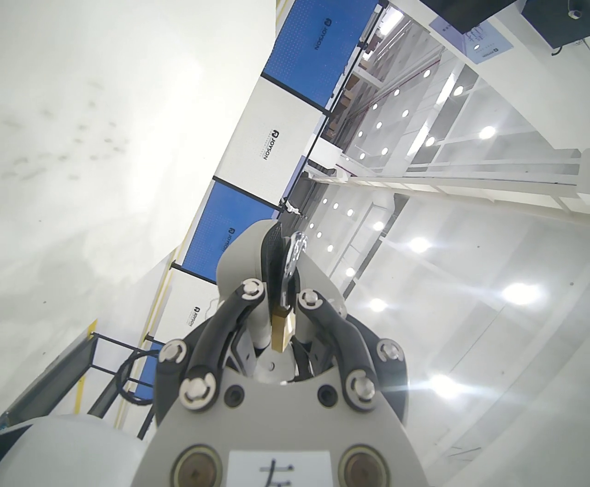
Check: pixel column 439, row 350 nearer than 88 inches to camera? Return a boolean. False
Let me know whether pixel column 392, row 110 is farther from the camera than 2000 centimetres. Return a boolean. False
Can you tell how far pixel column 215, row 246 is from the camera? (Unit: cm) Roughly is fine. Around 341 centimetres.
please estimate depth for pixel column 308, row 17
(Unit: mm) Around 2535 millimetres.
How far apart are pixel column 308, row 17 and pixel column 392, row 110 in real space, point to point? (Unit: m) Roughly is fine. Around 8.42 metres.
